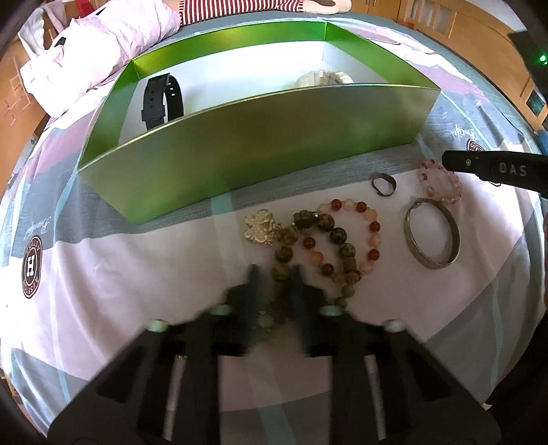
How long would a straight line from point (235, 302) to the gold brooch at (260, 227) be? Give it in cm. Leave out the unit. 6.3
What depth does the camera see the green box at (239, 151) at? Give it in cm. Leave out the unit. 11.9
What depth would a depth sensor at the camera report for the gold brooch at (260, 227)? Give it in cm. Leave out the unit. 13.8
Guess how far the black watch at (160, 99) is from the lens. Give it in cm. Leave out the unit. 13.0
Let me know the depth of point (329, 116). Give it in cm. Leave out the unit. 11.8
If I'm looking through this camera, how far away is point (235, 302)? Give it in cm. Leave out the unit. 8.3
